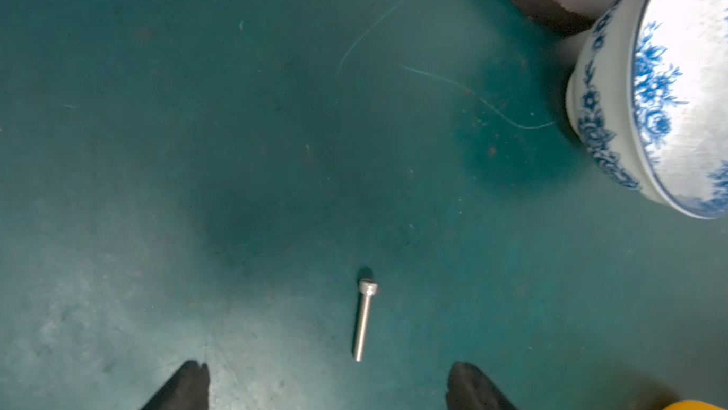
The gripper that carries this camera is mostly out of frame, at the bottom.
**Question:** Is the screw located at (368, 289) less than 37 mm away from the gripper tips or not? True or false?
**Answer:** false

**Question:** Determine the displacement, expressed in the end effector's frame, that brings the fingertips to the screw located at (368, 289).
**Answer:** right by 18 mm; down by 27 mm; forward by 64 mm

